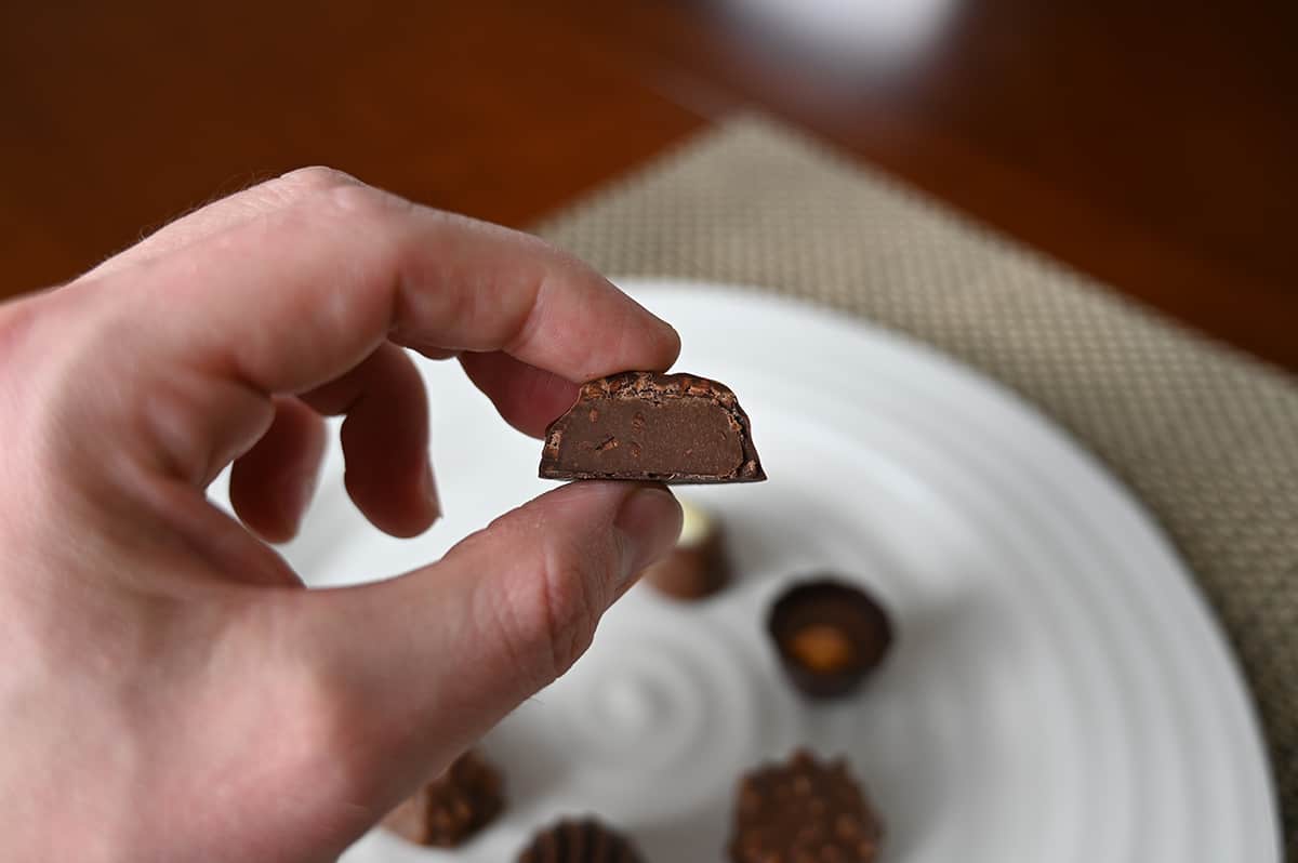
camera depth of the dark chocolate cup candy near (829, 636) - 30.5 centimeters
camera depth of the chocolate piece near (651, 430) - 21.1 centimeters
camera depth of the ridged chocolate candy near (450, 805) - 27.7 centimeters
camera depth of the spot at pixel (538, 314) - 21.1 centimeters
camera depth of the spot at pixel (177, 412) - 18.3 centimeters
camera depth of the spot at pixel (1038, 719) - 29.1 centimeters
